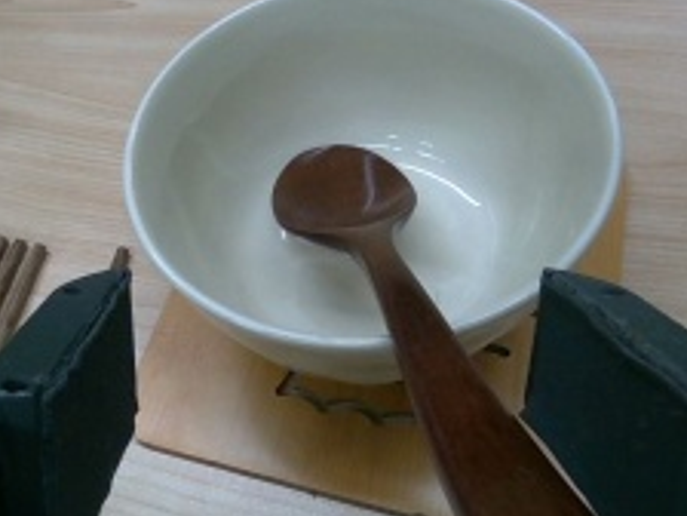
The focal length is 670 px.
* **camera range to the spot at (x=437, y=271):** 0.213 m
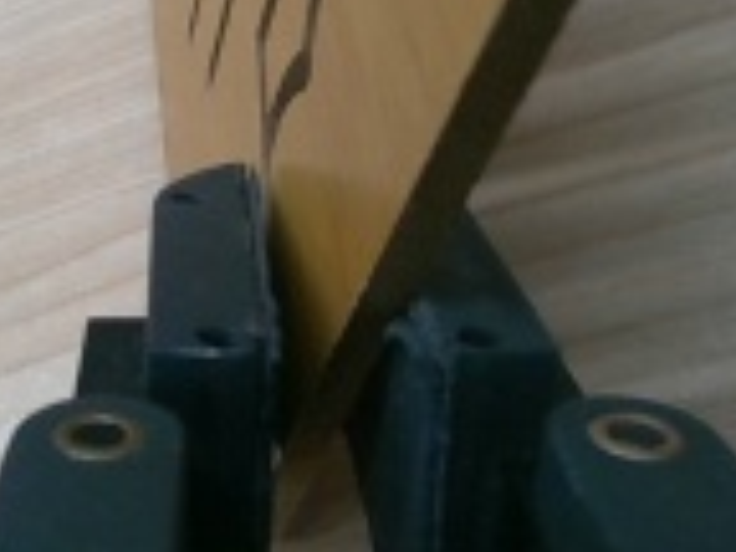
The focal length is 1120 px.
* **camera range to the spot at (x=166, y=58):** 0.167 m
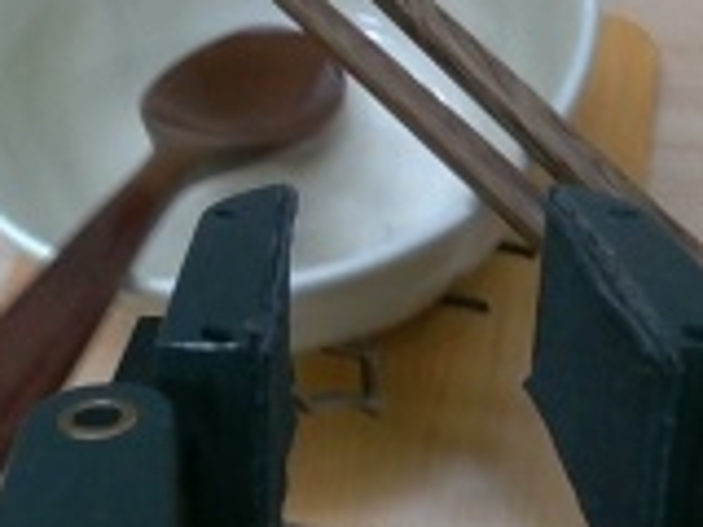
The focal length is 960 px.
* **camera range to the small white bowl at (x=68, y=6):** 0.201 m
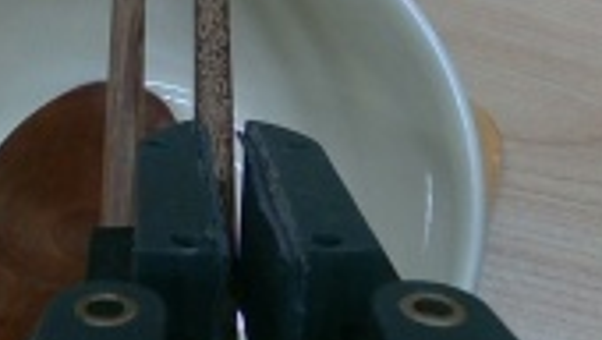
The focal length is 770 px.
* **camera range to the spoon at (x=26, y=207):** 0.147 m
